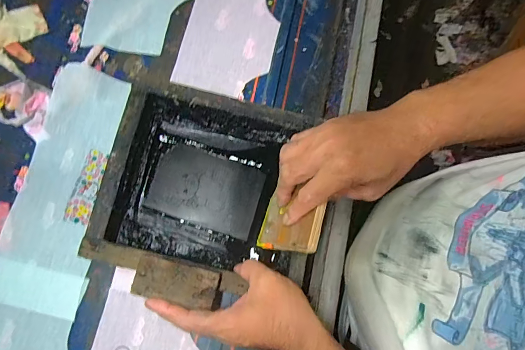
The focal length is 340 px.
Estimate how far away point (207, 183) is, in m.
0.394
